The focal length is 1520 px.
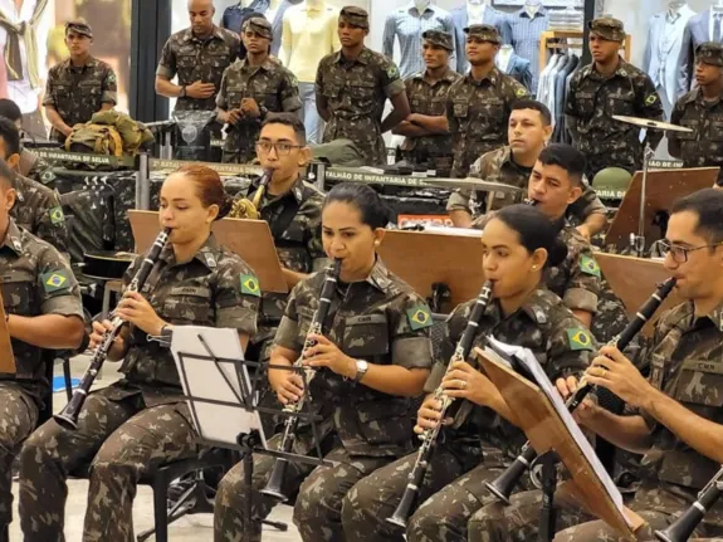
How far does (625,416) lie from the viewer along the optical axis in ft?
13.4

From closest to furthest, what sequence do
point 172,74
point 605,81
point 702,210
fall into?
point 702,210 → point 605,81 → point 172,74

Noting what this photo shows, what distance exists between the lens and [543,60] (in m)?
11.8

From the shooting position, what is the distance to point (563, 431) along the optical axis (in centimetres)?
320

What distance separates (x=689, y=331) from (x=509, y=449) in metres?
0.67

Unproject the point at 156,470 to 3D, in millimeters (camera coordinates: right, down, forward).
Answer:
(-632, 616, 4673)

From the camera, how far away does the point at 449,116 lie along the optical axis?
31.5ft

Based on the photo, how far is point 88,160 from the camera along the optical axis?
950 centimetres

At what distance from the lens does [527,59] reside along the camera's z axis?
38.7 feet

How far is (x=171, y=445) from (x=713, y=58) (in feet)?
18.4

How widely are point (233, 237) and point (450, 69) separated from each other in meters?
5.43

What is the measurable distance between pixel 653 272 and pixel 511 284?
674mm

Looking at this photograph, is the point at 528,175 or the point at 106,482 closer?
the point at 106,482

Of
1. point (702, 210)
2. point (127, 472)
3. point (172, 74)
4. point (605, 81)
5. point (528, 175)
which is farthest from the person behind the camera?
point (172, 74)

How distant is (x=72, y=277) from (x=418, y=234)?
1207 millimetres

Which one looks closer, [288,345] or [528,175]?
[288,345]

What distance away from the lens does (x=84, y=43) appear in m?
11.2

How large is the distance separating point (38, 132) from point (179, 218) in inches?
363

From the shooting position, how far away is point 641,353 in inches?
165

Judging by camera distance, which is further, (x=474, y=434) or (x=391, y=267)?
(x=391, y=267)

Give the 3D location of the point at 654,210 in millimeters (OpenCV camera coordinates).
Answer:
(1344, -277, 6980)

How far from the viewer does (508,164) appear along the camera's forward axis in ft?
23.1

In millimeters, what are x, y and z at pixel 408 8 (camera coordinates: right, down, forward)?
(373, -2107, 12177)
